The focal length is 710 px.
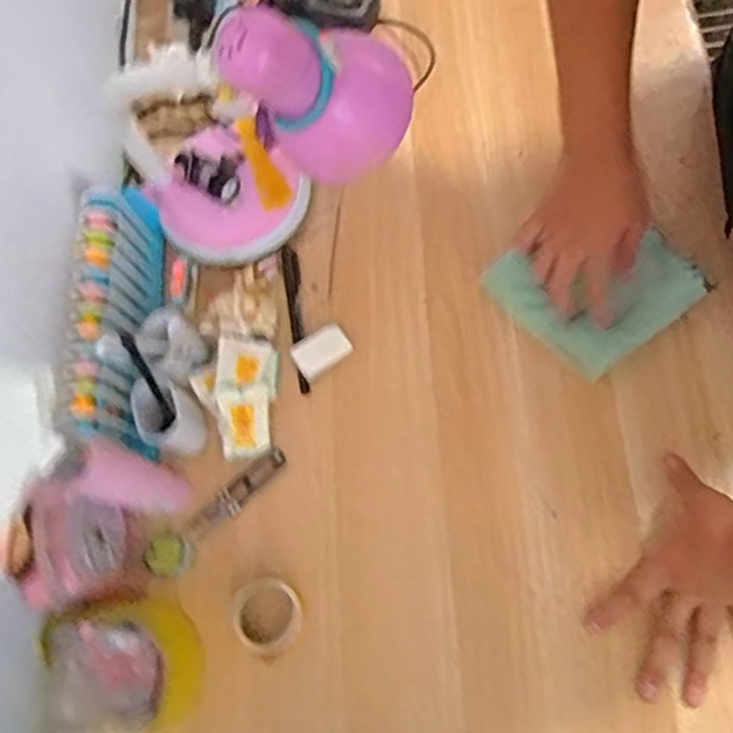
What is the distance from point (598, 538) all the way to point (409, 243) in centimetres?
30.6

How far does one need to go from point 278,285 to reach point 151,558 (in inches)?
9.69

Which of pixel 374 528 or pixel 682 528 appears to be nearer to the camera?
pixel 682 528

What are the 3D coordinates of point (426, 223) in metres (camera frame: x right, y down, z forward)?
(0.058, -0.137, 0.666)

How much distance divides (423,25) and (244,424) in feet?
1.508

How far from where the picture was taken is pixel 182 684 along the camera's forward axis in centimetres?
57.6

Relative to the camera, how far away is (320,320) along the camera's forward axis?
64.5 cm

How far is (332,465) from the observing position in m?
0.610

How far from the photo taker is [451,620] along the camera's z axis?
0.562 m

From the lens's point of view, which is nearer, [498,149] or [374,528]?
[374,528]

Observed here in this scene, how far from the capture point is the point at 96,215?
0.615m

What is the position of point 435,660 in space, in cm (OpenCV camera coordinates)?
(5.4, 21.6, 55.7)

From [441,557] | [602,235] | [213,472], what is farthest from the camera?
[213,472]

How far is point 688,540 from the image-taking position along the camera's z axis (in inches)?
20.89

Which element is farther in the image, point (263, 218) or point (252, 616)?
point (263, 218)

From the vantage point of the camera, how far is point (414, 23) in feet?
2.425

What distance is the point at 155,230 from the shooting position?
2.242 feet

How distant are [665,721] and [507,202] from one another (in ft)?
1.441

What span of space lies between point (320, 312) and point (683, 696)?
0.416 metres

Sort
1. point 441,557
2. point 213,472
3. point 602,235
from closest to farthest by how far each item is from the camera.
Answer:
point 602,235
point 441,557
point 213,472

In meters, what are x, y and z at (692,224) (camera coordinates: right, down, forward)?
(0.303, -0.132, 0.625)

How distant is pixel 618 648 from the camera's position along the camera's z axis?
531 mm

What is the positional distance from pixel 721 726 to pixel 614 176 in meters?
0.403
